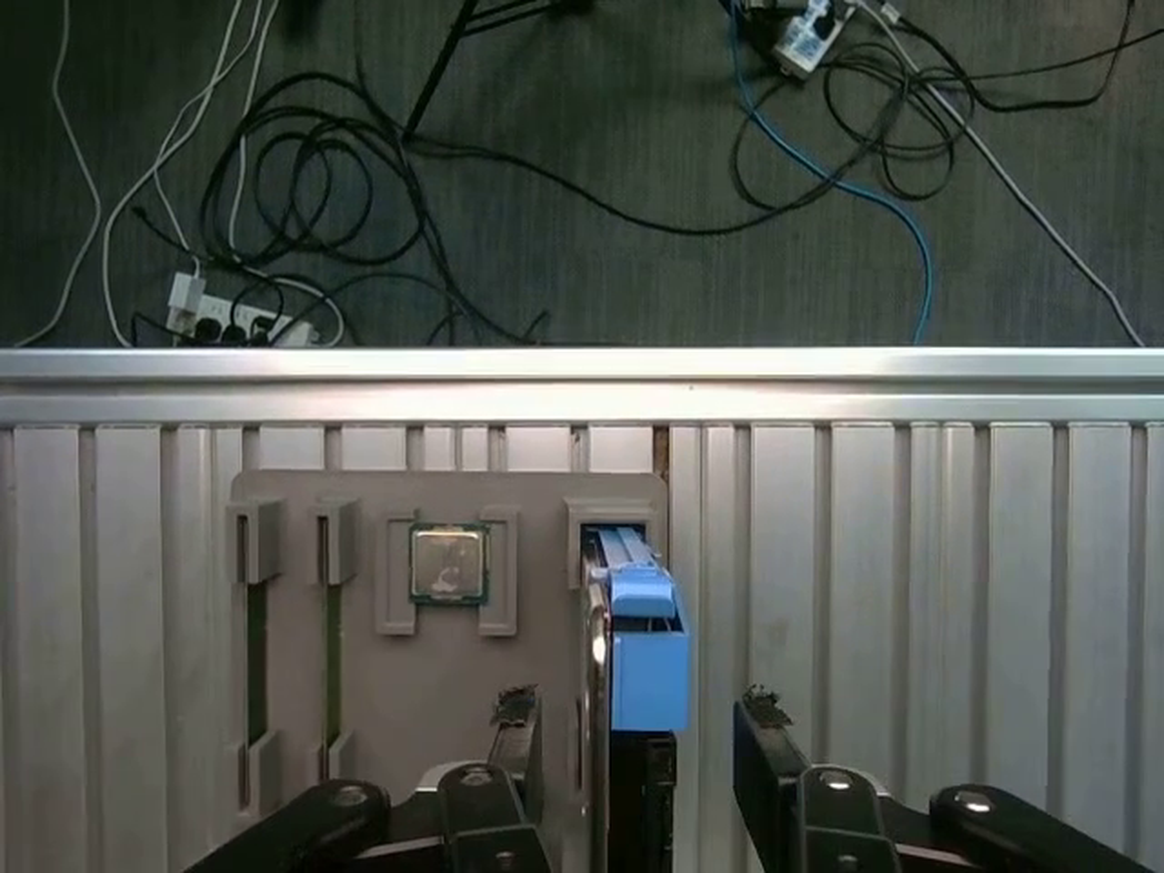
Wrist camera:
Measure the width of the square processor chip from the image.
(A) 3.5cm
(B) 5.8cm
A
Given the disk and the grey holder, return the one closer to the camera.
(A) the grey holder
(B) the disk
B
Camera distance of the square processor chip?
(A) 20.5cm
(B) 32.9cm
B
